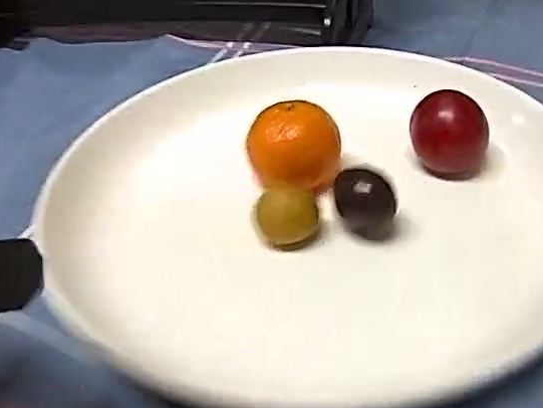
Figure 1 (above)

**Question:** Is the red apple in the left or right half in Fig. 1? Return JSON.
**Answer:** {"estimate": "right"}

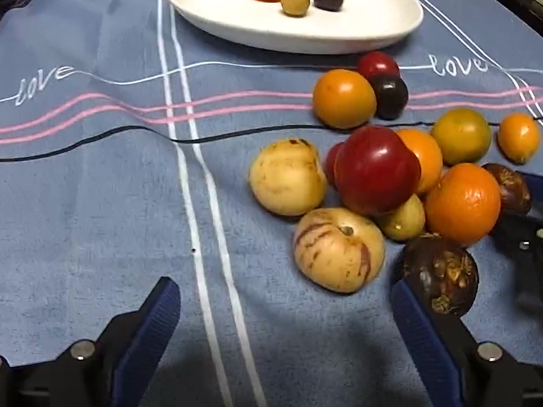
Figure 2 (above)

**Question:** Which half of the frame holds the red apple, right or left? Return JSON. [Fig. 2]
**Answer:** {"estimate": "right"}

